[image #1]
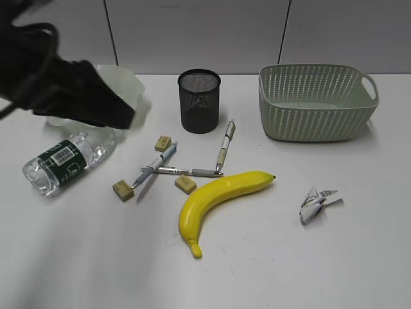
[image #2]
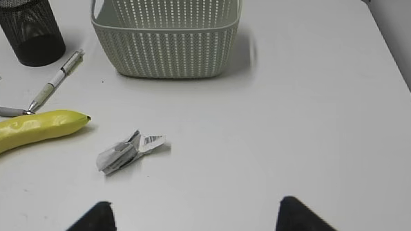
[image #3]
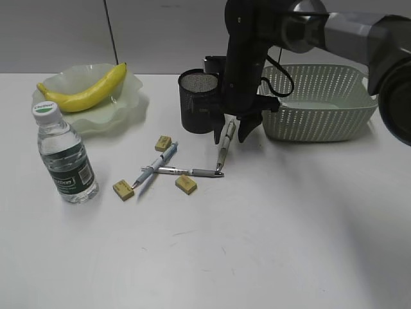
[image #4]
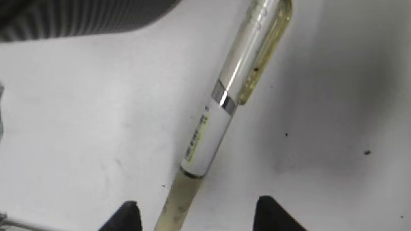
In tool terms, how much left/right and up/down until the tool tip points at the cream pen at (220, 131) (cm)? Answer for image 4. 1.1cm to the right, 2.2cm up
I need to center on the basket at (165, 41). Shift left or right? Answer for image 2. left
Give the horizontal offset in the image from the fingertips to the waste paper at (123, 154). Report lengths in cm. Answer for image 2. 8.3cm to the left
